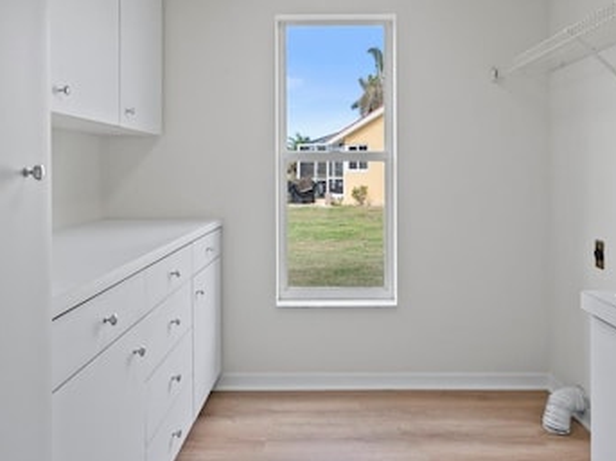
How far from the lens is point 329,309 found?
3242 millimetres

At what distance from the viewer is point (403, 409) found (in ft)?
9.71

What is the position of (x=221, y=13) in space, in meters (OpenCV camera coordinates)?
(-0.46, -1.16, 3.08)

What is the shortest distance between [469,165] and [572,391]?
120cm

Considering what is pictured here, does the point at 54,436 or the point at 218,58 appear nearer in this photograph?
the point at 54,436

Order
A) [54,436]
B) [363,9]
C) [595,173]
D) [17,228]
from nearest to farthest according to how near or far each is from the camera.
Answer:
[17,228], [54,436], [595,173], [363,9]

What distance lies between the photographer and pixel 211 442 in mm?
2631

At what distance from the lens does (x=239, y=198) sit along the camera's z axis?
3.19 meters

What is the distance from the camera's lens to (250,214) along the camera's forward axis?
3196 millimetres

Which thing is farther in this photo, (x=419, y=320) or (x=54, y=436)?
(x=419, y=320)

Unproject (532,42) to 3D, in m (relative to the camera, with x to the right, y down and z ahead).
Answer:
(1.20, -1.01, 3.05)

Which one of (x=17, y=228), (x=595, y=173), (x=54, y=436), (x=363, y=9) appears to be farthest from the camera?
(x=363, y=9)

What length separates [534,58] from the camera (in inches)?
101

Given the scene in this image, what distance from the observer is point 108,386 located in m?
1.57

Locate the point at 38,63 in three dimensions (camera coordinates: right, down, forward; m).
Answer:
(-0.50, -0.31, 1.10)

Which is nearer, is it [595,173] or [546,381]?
[595,173]

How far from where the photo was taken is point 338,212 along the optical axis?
3328 mm

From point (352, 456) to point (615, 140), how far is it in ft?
5.53

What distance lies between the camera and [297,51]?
3.20 meters

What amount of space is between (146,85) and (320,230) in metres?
1.22

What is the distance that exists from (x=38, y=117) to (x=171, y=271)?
111 centimetres

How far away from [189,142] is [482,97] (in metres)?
1.59

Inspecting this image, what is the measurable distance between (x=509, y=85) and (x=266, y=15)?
53.1 inches
